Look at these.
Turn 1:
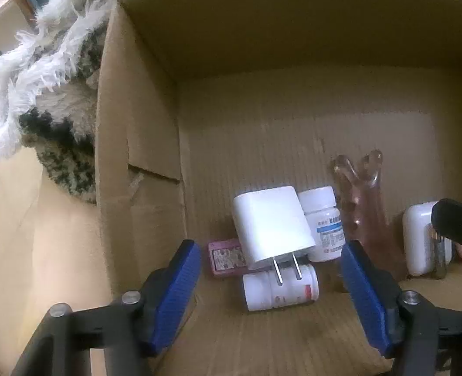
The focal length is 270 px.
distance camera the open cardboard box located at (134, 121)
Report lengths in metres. 0.126 metres
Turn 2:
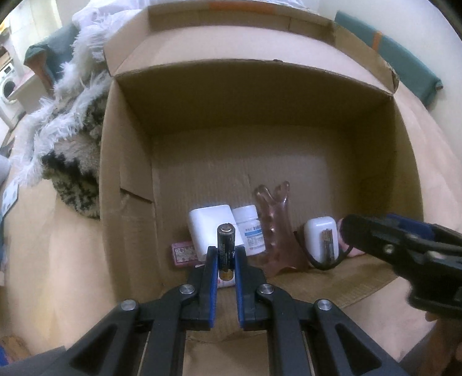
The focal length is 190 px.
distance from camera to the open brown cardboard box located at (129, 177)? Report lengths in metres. 0.131 metres
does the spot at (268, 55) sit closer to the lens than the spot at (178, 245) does yes
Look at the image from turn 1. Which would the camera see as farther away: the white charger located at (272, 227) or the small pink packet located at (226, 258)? the small pink packet
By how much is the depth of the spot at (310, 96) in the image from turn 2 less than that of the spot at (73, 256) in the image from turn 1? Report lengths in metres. 0.048 metres
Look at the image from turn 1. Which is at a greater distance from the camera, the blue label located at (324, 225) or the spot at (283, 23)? the blue label located at (324, 225)
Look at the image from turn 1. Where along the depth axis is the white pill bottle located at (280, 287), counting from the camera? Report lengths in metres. 0.157 metres
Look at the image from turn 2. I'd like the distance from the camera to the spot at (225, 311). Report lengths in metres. 0.117 metres
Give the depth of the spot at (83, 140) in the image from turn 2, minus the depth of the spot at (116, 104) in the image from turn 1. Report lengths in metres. 0.049 metres
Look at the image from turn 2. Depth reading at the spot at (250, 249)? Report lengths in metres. 0.169 metres
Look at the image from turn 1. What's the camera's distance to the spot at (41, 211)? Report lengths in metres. 0.238 metres
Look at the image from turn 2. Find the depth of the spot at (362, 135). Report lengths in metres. 0.209 metres
